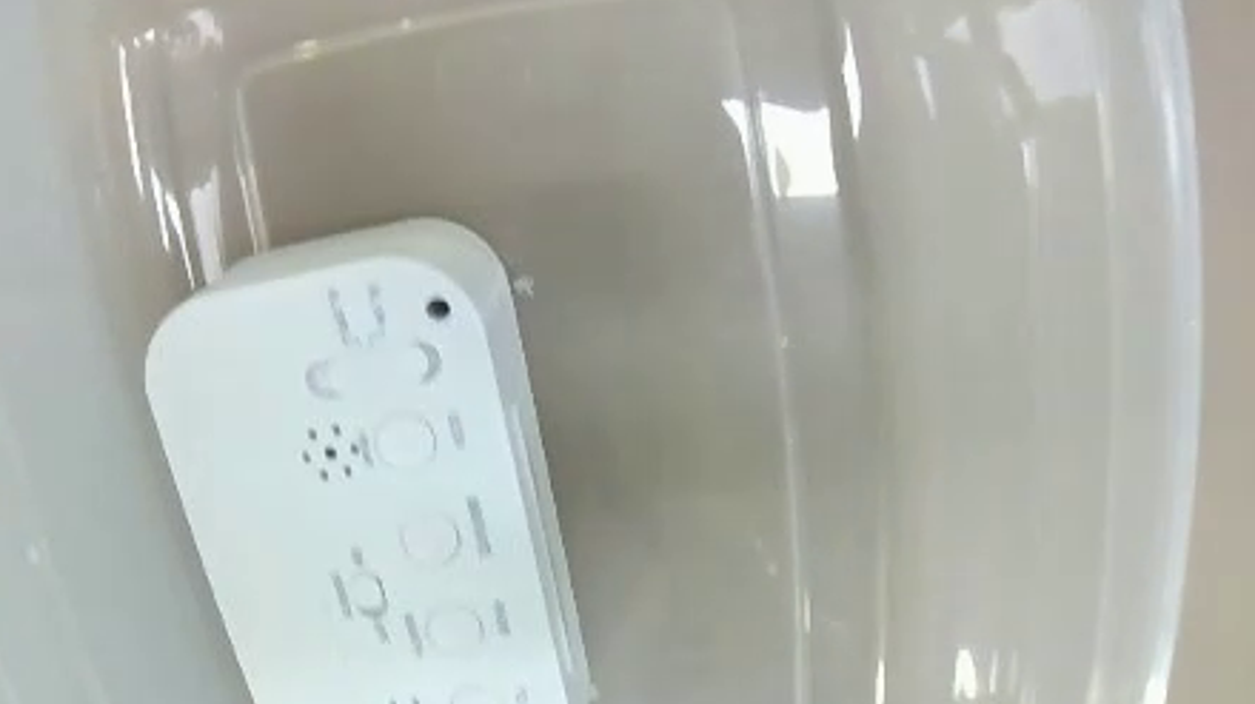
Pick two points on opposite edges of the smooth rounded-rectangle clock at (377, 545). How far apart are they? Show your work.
Actual span ≈ 7.3 cm
Edges: (209, 583), (551, 507)
Apparent span = √((551 − 209)² + (583 − 507)²) = 350 px
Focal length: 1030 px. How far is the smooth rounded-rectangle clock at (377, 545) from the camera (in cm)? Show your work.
Depth = focal length × actual span / apparent span = 1030 × 7.3 / 350 = 21.5 cm
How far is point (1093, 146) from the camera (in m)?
0.145
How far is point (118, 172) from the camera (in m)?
0.213
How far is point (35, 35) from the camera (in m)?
0.177
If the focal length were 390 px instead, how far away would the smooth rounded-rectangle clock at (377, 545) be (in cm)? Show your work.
Depth = focal length × actual span / apparent span = 390 × 7.3 / 350 = 8.1 cm
